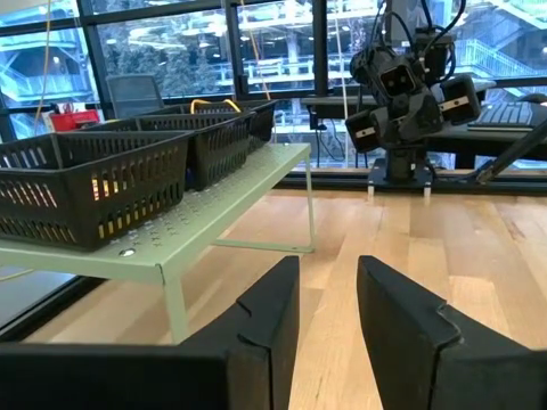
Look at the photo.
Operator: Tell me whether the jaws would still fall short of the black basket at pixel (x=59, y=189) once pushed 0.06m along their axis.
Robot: yep
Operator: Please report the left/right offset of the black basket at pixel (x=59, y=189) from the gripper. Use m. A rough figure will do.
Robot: 0.13m to the left
